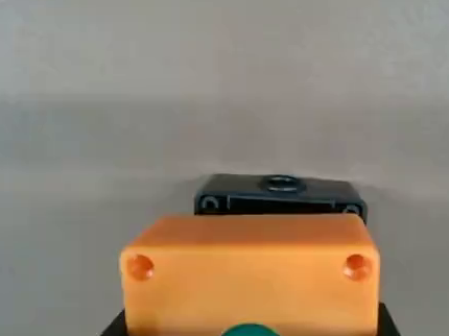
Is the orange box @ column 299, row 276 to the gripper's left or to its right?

Right.

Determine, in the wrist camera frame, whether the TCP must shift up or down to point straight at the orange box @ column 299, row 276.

Up.

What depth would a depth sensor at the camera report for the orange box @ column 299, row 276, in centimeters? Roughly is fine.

12 cm.

